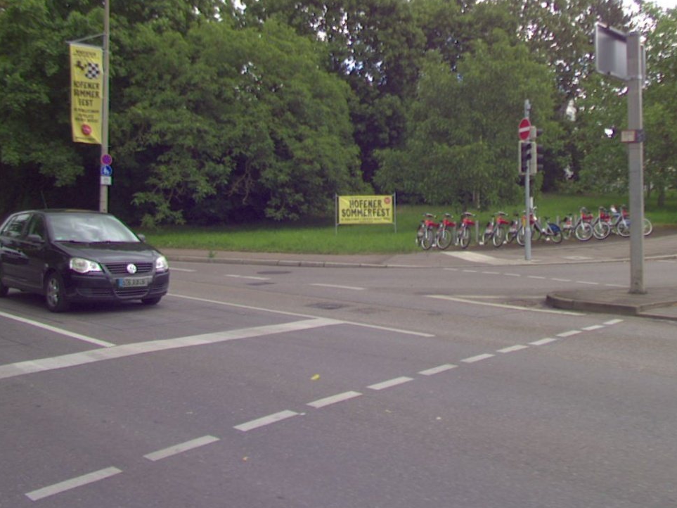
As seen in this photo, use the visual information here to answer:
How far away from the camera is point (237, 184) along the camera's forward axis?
92.8ft

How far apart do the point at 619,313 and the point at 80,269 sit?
7658 millimetres

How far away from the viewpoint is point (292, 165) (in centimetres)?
2877

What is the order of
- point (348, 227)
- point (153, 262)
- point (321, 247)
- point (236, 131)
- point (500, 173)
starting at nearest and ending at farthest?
point (153, 262) < point (321, 247) < point (500, 173) < point (236, 131) < point (348, 227)

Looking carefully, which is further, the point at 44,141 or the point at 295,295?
the point at 44,141

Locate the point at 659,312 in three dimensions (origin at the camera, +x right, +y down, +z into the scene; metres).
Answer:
(4.54, 0.80, 9.92)

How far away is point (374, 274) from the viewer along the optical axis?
1632 cm

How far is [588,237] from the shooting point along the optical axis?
23193mm

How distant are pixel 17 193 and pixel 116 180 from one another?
12.3 m

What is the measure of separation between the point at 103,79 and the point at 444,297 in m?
19.9

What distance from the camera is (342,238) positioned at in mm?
23730

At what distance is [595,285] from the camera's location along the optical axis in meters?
13.4

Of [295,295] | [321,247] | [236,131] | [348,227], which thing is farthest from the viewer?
[348,227]

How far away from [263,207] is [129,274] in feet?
81.3

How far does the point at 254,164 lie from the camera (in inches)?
1340

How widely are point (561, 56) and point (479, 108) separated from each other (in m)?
31.6

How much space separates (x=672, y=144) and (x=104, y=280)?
28.3m

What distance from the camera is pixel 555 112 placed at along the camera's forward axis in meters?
27.8

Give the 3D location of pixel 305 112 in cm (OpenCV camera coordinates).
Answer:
(-140, -592, 2990)

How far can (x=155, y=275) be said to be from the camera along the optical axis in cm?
1029

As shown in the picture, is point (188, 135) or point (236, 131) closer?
point (236, 131)

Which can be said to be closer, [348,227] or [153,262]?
[153,262]

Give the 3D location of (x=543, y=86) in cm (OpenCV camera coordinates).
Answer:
(788, -626, 2635)
